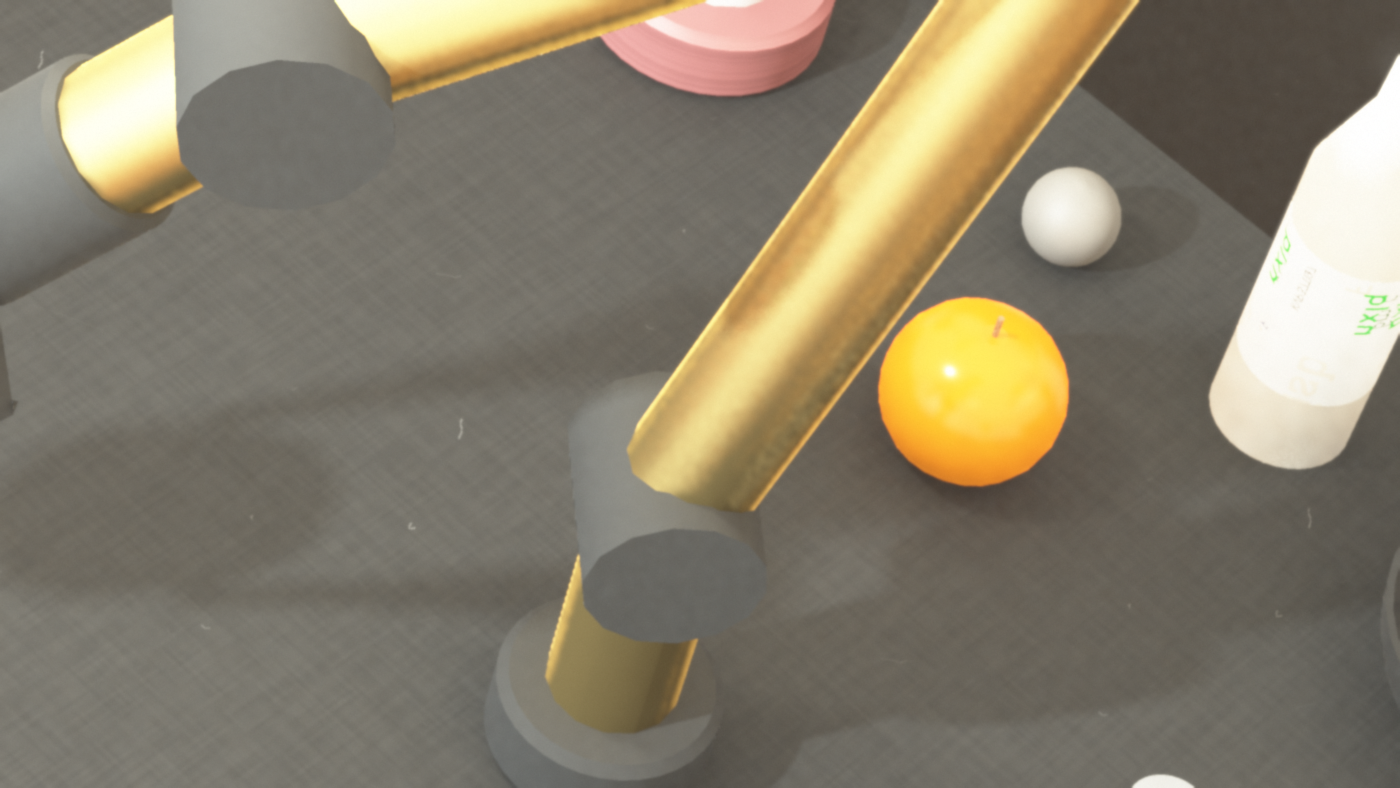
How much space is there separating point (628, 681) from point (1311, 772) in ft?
0.959

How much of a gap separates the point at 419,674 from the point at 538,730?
7.0 cm

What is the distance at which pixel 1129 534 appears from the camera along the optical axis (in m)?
1.907

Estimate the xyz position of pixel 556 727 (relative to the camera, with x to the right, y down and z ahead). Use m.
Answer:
(-0.052, 0.121, 1.743)

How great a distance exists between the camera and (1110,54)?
2578 millimetres

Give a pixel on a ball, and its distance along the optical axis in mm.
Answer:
(1071, 217), 1966 mm

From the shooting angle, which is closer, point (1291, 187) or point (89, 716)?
point (89, 716)

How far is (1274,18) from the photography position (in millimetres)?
2481

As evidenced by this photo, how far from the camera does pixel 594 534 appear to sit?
1.657 metres

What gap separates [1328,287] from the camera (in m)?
1.870

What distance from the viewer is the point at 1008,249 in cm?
199.6

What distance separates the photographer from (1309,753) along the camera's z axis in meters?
1.853

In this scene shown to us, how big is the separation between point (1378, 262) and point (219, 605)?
465 millimetres

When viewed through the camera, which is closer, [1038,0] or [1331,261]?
[1038,0]

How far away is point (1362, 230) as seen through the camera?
184.4 cm

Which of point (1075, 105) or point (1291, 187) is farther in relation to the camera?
point (1291, 187)

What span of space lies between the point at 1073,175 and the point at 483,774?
0.388 meters

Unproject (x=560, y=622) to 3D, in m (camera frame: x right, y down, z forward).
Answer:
(-0.051, 0.083, 1.738)
